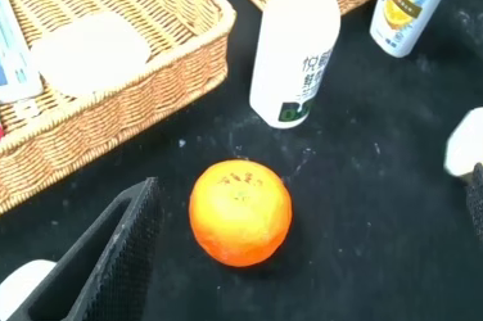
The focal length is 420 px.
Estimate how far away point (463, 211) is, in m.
0.377
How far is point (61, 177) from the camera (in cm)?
32.5
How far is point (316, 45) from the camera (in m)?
0.301
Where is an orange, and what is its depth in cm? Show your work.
Location: (242, 212)
Opposite edges: (240, 159), (240, 267)
Span in the image = 267 - 159 = 108 px
Physical span ≈ 7.4 cm
Distance = focal length · physical span / span in the image = 420 · 7.4 / 108 = 28.8 cm
